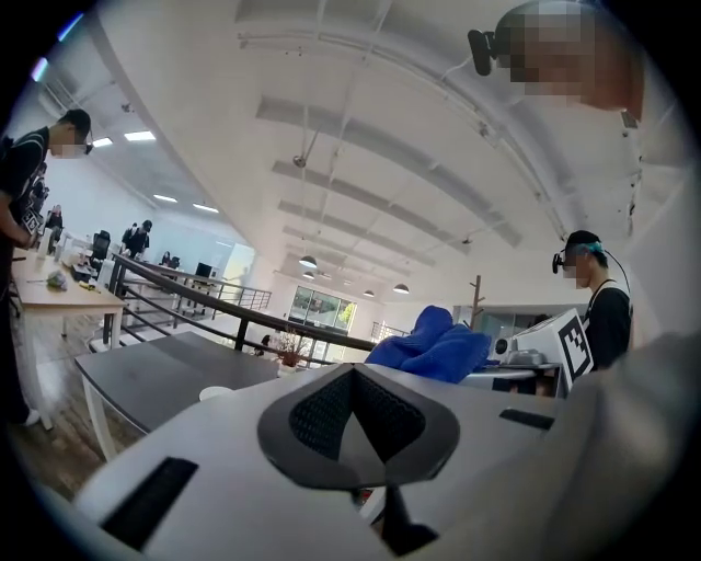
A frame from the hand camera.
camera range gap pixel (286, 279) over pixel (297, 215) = 2.3 m
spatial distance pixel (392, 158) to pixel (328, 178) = 1.6 m
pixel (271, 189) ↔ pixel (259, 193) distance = 0.6 m
